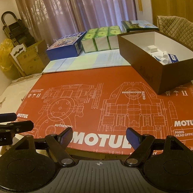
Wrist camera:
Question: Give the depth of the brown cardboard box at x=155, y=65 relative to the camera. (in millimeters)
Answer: 285 mm

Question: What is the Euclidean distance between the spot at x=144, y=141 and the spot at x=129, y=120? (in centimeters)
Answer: 22.8 cm

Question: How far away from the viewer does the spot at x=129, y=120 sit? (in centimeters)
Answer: 29.8 cm

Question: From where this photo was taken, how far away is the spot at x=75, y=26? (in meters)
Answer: 1.448 m

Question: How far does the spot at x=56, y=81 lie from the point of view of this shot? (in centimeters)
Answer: 52.7 cm

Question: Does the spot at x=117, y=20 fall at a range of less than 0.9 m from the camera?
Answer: nope

